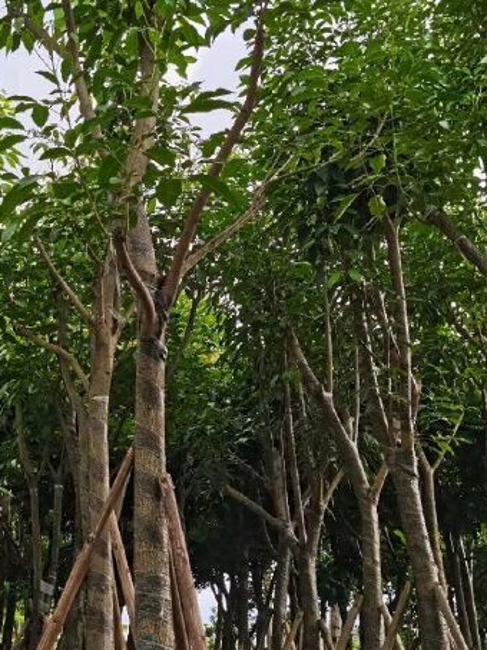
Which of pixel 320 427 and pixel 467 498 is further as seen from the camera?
pixel 467 498

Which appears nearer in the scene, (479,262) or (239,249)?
(479,262)

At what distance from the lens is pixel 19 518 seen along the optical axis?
12.2m

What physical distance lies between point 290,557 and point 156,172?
8544 millimetres

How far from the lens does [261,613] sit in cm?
1271

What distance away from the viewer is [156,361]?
12.8ft

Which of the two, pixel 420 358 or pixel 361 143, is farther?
pixel 420 358

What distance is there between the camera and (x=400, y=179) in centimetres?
539

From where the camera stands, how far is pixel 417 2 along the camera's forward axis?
6.98 m

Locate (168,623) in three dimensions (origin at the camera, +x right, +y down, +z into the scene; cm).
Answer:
(-29, 116, 358)

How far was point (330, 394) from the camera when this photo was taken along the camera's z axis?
7678 millimetres

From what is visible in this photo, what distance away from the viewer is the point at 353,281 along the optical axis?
22.0 ft

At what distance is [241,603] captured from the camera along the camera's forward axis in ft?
44.4

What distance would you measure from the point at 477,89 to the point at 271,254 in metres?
2.53

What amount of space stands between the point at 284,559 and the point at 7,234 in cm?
736

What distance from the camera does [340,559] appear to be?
13063 millimetres

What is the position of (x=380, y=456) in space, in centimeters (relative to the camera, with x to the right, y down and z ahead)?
(145, 140, 998)

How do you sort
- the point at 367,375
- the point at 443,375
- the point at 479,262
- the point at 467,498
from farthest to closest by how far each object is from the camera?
the point at 467,498 → the point at 443,375 → the point at 367,375 → the point at 479,262

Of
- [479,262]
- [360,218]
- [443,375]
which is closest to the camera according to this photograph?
[479,262]

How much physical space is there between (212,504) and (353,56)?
25.3 feet

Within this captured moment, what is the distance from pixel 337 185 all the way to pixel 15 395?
12.3 feet

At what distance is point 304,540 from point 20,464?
122 inches

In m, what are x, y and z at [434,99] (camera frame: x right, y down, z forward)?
(1.15, -1.37, 5.67)
